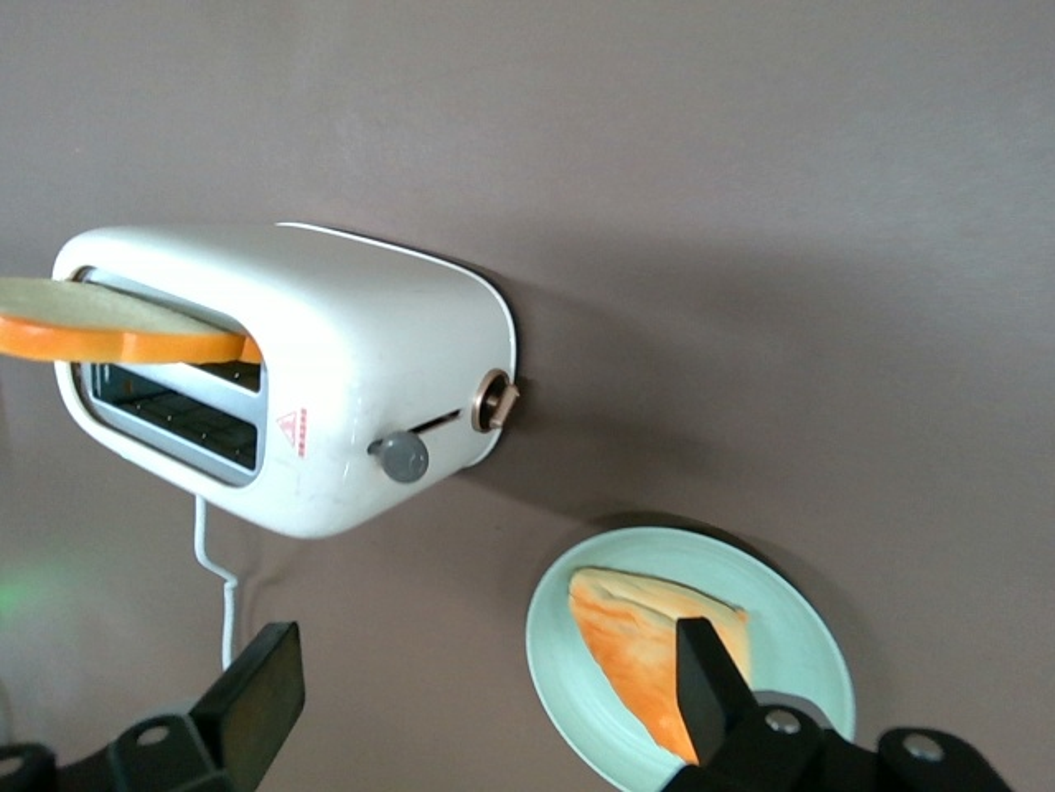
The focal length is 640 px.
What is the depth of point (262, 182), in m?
0.470
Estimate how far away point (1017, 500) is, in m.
0.309
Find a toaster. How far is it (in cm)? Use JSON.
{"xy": [379, 391], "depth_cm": 28.3}
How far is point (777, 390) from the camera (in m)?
0.346
